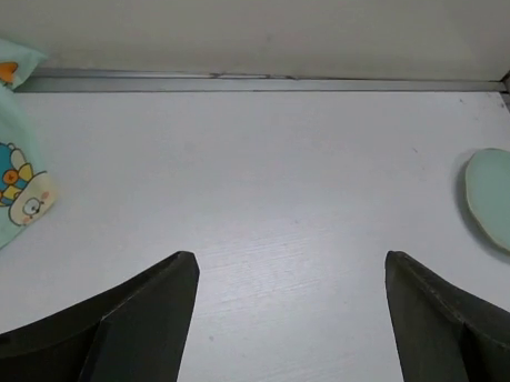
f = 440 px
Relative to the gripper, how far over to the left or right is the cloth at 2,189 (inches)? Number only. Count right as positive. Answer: -12.4
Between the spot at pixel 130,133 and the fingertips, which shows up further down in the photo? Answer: the fingertips
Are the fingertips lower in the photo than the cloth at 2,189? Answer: yes
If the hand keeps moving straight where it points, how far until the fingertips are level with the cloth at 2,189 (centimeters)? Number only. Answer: 22.6
